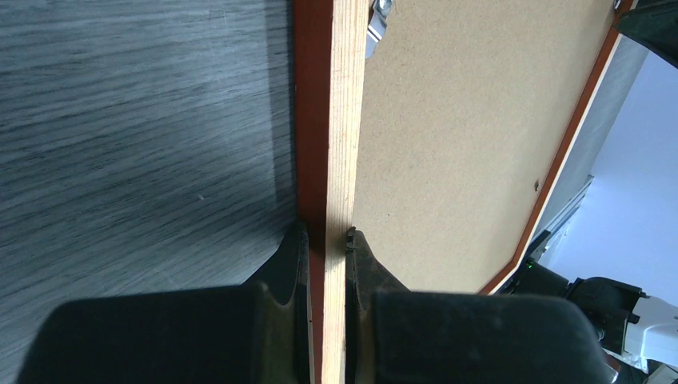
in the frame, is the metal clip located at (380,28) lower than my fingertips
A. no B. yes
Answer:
A
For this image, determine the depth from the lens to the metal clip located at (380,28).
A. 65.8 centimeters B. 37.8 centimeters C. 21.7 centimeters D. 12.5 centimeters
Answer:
D
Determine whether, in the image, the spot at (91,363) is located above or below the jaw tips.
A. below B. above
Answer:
A
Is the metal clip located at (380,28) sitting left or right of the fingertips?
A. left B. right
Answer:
B
